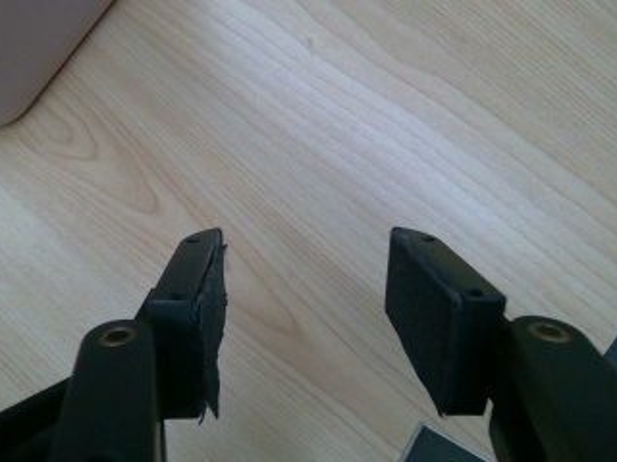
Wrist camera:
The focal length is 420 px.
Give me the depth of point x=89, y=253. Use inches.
6.5 in
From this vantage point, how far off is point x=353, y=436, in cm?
16.5 cm
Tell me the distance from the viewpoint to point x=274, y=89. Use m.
0.183 m
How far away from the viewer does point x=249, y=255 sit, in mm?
172 mm
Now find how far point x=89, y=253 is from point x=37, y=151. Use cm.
5.1 cm
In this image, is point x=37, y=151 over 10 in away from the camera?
No
